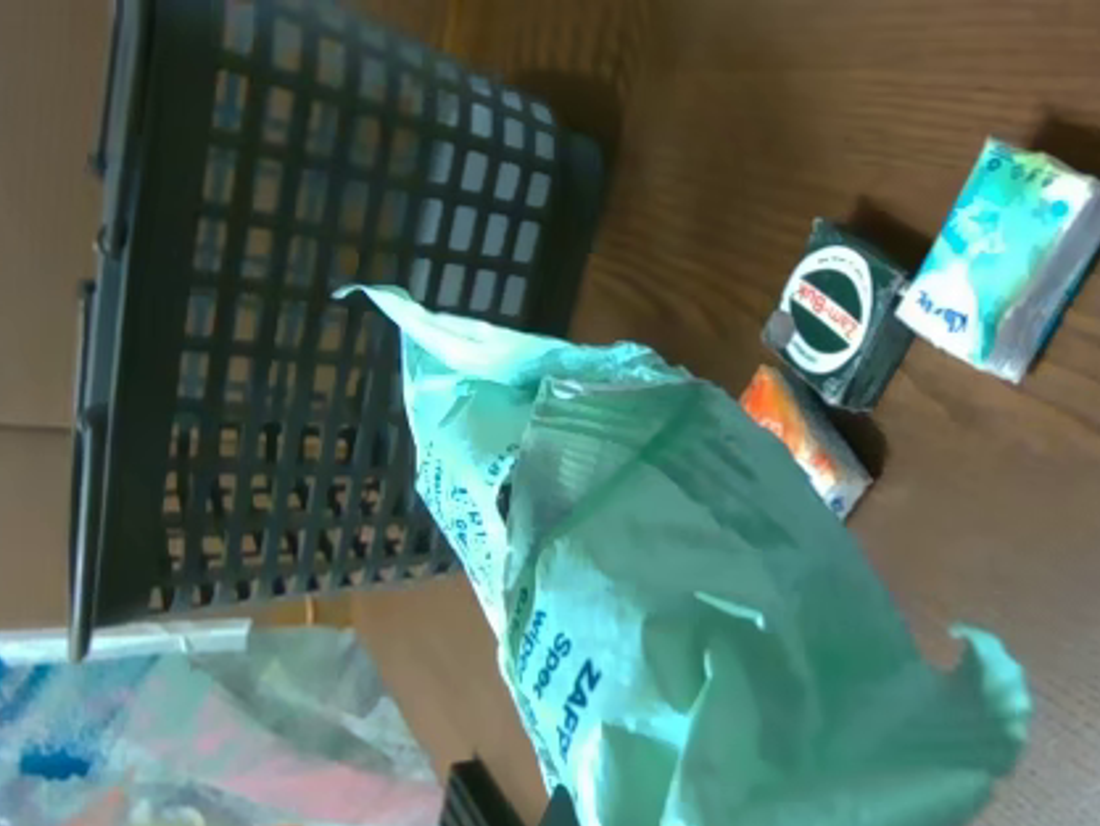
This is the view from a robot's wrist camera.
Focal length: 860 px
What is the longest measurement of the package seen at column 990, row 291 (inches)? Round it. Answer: 3 inches
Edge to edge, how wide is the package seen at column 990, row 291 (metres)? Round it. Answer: 0.05 metres
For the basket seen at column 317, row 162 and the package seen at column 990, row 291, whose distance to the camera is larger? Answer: the basket
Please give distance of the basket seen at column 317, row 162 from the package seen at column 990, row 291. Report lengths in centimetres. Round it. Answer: 35 centimetres
